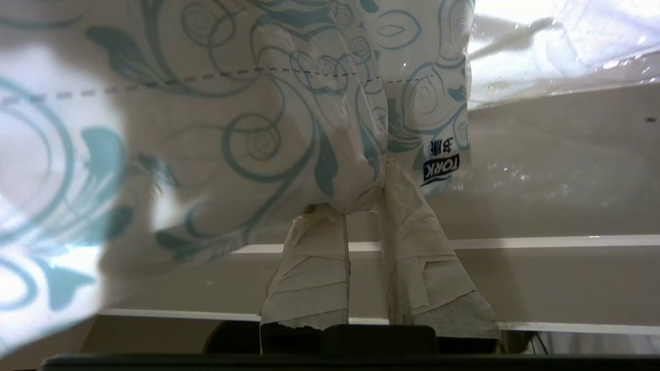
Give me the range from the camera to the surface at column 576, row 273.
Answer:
22.7 cm.
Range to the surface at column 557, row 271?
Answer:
23.0 cm.
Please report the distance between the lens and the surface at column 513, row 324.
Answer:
22.1 cm.
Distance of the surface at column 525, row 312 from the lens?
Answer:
22.3 cm.
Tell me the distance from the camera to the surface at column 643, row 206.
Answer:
23.6 cm.
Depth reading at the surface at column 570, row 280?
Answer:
22.6 cm.
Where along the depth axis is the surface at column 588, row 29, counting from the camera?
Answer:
21.4 cm.
